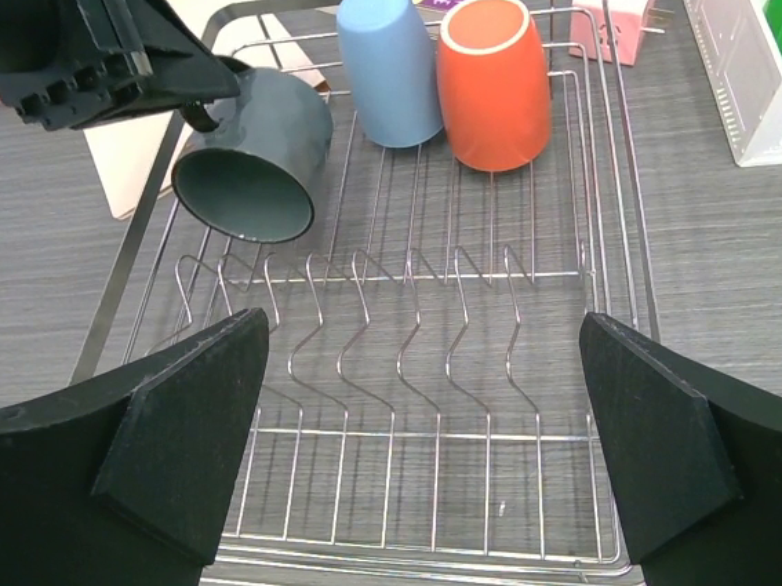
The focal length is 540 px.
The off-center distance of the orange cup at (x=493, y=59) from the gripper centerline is 4 cm right.
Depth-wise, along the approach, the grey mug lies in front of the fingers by 20 cm.
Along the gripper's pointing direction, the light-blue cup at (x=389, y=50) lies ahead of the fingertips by 27 cm.
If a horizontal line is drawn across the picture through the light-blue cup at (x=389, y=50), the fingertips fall below it.
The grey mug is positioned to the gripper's left.
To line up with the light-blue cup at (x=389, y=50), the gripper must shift left.
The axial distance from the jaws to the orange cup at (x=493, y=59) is 23 cm.
